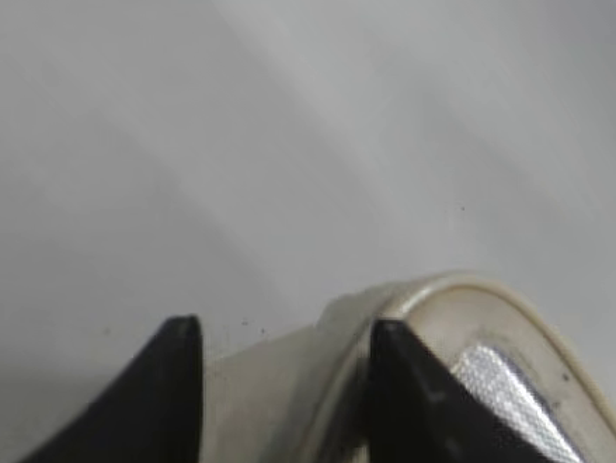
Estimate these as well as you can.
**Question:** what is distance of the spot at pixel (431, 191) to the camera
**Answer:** 34.1cm from the camera.

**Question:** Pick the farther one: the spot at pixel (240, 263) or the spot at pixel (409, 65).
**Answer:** The spot at pixel (409, 65) is more distant.

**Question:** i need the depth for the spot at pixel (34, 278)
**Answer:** It's 23.7cm away.

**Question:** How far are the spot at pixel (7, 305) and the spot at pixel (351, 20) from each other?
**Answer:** Roughly 21.2cm in a straight line.

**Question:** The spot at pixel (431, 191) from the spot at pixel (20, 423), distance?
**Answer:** 20.9cm or so.

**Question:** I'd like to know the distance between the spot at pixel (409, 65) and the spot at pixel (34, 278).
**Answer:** My estimate is 21.5cm.

